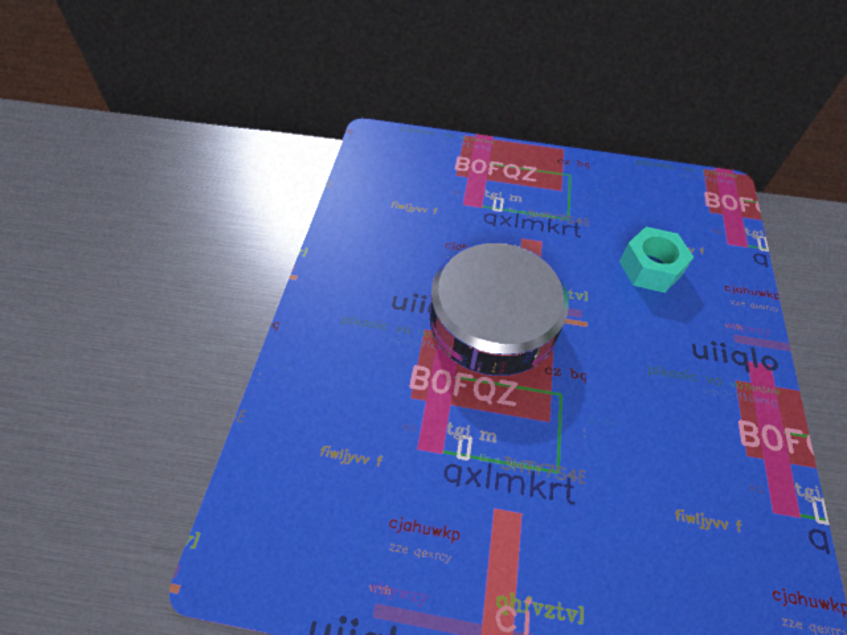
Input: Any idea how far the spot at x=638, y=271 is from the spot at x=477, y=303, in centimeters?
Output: 13
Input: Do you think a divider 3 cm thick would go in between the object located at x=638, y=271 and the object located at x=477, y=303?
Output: Yes
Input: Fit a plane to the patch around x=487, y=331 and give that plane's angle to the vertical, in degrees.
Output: 90
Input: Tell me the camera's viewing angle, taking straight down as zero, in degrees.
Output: 34
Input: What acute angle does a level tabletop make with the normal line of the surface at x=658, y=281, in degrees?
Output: 0
